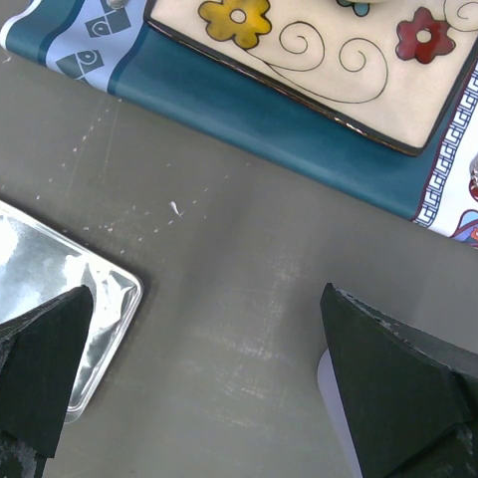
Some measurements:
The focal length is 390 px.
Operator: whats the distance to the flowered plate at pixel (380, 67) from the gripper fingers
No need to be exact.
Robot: 22cm.
